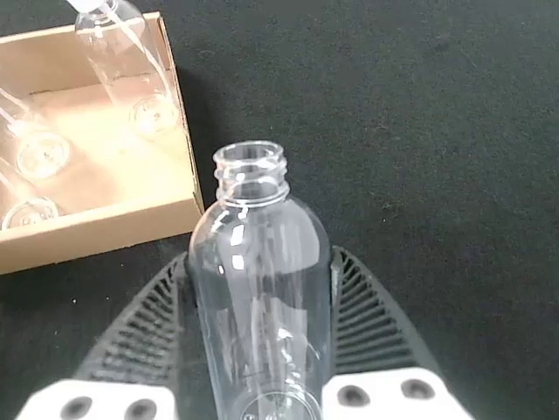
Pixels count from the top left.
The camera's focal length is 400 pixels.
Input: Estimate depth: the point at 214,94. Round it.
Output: 12 in
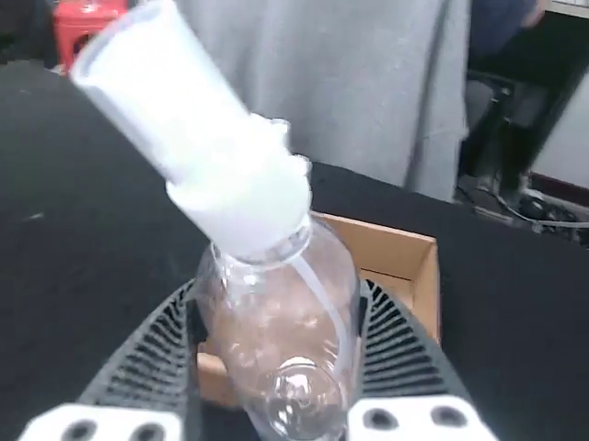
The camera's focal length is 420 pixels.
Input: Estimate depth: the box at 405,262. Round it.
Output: 14 in
